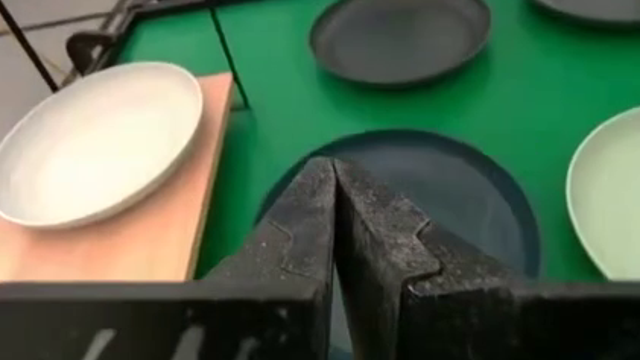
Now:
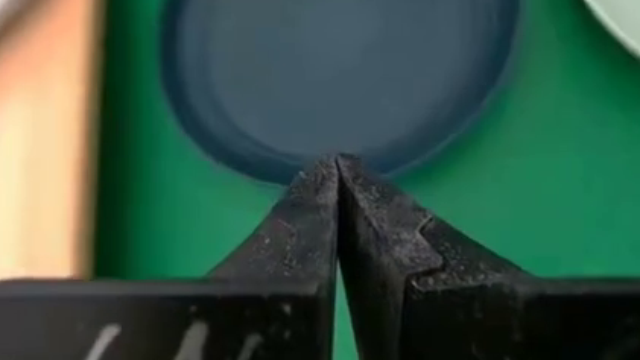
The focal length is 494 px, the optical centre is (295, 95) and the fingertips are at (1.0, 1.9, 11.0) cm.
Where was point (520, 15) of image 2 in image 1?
[541, 264]
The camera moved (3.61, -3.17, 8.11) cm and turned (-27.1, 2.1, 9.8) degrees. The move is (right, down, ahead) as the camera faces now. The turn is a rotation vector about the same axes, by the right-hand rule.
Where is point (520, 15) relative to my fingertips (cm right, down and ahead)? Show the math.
Same point in image 1: (541, 264)
Lens distortion: small, but there's too little parallax to triangulate reliably
Depth ≈ 22.8 cm
Right of the camera = (x − centre x) × depth ÷ focal length = (520 − 295) × 22.8 ÷ 494 = 10.4 cm
Down from the camera = (y − centre y) × depth ÷ focal length = (15 − 95) × 22.8 ÷ 494 = -3.7 cm
Offset = (right, down, depth) − fingertips = (10.4, -3.7, 22.8) − (1.0, 1.9, 11.0) = (9.4, -5.6, 11.8) cm
Between the fingers? no
